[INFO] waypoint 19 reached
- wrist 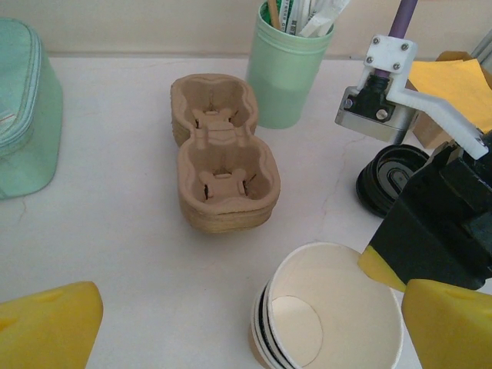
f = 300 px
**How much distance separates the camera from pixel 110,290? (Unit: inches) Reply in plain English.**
It's roughly 12.4 inches from the lens.

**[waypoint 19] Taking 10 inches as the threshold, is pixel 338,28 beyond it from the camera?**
yes

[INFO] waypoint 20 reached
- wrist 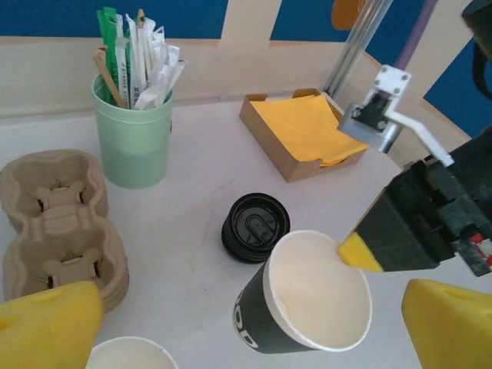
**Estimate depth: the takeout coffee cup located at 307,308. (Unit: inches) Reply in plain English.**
Somewhere near 10.8 inches.

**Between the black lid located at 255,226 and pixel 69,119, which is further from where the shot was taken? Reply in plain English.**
Pixel 69,119 sits farther back.

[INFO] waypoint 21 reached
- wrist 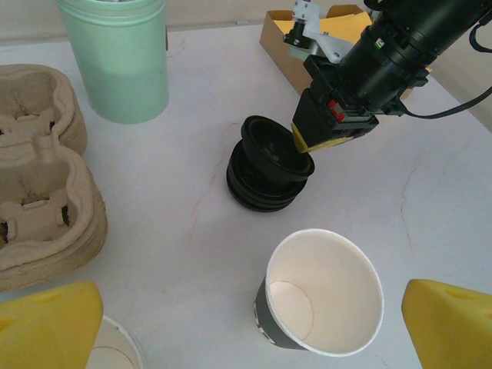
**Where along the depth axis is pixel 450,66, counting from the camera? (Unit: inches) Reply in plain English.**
24.9 inches or so.

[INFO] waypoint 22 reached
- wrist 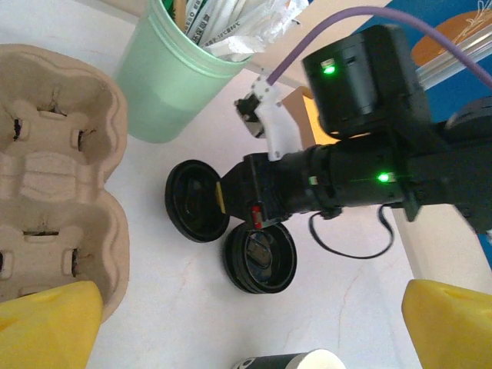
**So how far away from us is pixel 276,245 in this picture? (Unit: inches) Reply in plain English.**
Roughly 15.5 inches from the viewpoint.

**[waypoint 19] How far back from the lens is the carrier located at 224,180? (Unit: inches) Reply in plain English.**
Maybe 14.2 inches.

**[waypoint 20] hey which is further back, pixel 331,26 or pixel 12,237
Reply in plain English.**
Pixel 331,26, I'd say.

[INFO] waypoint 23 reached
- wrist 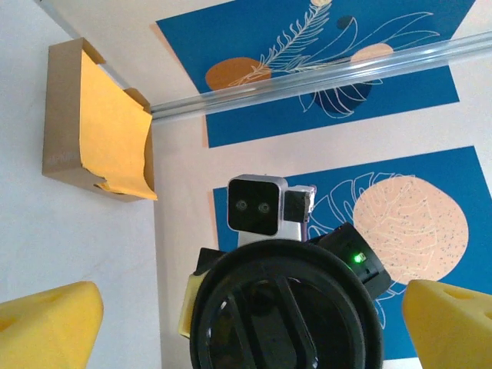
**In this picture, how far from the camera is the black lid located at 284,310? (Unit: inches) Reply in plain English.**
That's 4.9 inches.

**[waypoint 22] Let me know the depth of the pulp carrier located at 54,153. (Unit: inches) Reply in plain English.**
Close to 8.5 inches.

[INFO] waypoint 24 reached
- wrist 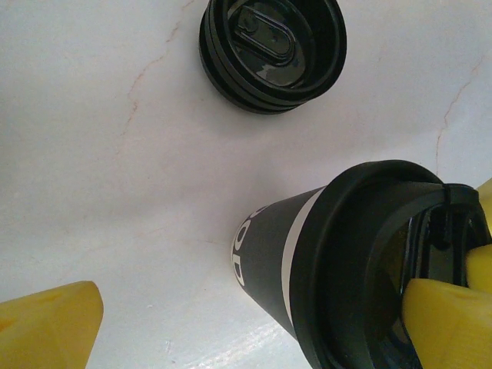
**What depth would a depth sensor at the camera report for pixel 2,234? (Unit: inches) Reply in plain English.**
I'd estimate 6.2 inches.

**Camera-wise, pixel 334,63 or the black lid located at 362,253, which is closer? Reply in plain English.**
That's the black lid located at 362,253.

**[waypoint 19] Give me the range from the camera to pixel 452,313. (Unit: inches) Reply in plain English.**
I'd estimate 2.8 inches.

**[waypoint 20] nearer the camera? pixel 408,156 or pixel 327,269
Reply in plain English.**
The closer one is pixel 327,269.

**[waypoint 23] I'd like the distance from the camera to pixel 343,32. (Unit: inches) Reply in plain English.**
The camera is 25.2 inches from pixel 343,32.

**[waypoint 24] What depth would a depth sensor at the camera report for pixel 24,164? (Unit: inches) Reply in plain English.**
Depth: 6.4 inches.

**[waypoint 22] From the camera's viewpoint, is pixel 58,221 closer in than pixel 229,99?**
yes

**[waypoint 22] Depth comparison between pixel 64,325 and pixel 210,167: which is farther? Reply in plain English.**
That would be pixel 210,167.

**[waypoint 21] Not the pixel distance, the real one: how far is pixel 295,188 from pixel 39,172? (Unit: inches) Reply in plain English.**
9.7 inches or so.

